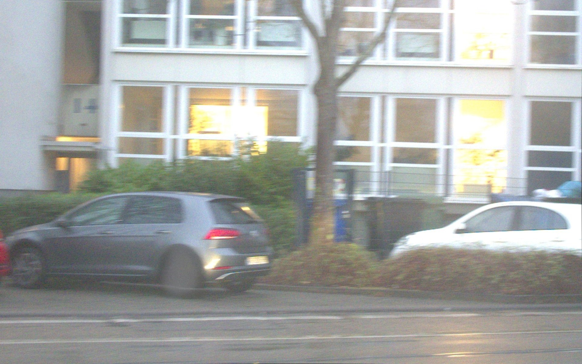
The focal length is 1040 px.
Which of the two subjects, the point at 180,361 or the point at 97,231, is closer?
the point at 180,361

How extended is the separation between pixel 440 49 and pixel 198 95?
691 cm

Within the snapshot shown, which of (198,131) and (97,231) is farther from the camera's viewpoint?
(198,131)

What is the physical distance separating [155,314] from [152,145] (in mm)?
18678

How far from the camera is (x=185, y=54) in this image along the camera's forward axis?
2740cm

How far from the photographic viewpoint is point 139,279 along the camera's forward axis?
14.5 meters

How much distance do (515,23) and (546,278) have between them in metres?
17.9

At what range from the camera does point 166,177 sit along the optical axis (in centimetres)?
2463

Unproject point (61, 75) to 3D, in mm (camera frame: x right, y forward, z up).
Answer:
(-6078, 27812, 2727)

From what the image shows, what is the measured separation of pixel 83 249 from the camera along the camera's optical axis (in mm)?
14728

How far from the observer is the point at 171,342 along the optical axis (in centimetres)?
979

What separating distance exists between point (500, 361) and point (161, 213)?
6504mm

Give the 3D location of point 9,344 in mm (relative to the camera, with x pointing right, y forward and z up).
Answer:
(-2575, 9573, -1517)

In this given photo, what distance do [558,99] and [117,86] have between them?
11.9 metres

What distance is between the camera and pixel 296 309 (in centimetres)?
1300

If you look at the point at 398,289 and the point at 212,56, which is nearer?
the point at 398,289

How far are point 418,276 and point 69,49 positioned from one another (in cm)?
1597

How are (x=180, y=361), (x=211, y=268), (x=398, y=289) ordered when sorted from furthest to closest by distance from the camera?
(x=398, y=289) > (x=211, y=268) > (x=180, y=361)

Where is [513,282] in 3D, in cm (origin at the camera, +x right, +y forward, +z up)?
(324, 1499, -150)

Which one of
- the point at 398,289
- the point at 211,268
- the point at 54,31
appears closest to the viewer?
the point at 211,268

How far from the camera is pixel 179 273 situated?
1416cm

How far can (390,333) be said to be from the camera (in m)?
11.1

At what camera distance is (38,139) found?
26049 mm
